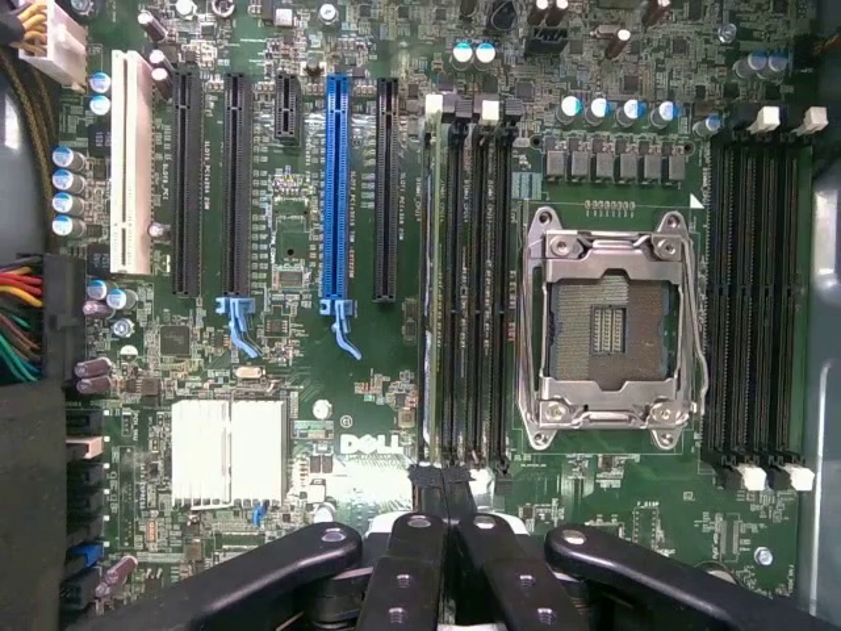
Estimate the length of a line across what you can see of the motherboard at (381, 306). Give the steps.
Real size ≈ 30.4 cm
Endpoints: (84, 306), (806, 306)
Size in pixels = 806 - 84 = 722 px
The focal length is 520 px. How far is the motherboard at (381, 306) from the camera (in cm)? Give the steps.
Depth = focal length * real size / size in pixels = 520 * 30.4 / 722 = 21.9 cm
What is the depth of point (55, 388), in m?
0.19
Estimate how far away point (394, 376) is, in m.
0.22
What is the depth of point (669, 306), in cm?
22.4
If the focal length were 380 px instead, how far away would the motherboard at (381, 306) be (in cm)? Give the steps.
Depth = focal length * real size / size in pixels = 380 * 30.4 / 722 = 16.0 cm
